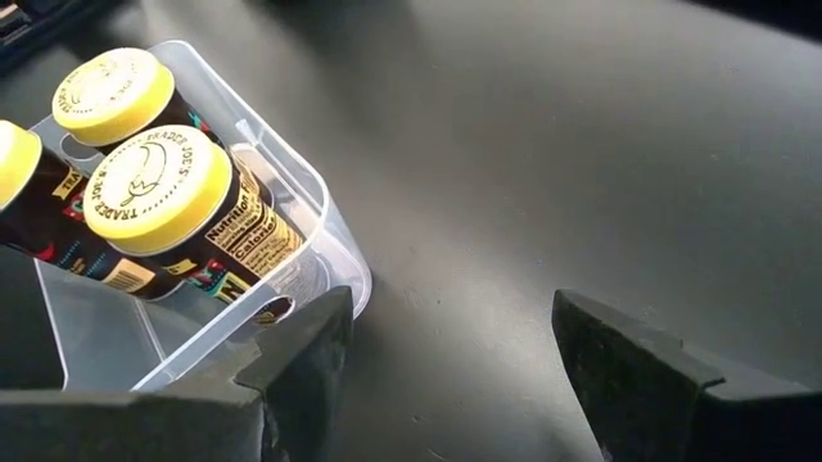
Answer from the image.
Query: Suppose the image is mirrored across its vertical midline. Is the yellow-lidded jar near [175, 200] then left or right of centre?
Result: right
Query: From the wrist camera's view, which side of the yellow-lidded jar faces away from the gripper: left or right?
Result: left
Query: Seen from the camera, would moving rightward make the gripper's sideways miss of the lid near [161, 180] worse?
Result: yes
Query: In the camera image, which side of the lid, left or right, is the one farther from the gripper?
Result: left
